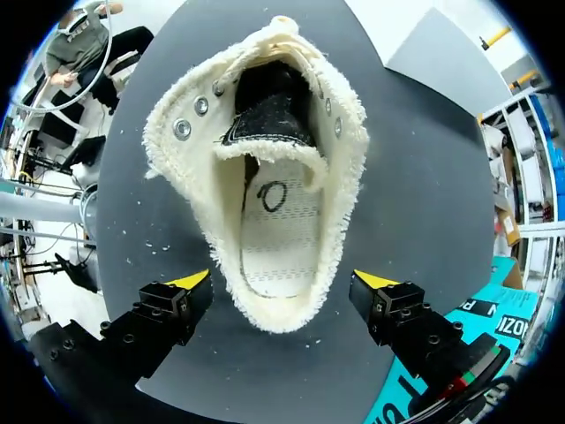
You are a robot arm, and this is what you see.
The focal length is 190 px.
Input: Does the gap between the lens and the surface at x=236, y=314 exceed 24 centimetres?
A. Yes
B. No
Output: B
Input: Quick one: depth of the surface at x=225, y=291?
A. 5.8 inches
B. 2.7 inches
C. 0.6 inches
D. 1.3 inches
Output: A
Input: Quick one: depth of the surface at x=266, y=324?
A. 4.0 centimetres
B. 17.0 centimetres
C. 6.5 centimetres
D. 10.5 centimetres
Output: D
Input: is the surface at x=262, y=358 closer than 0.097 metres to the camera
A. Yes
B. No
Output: B
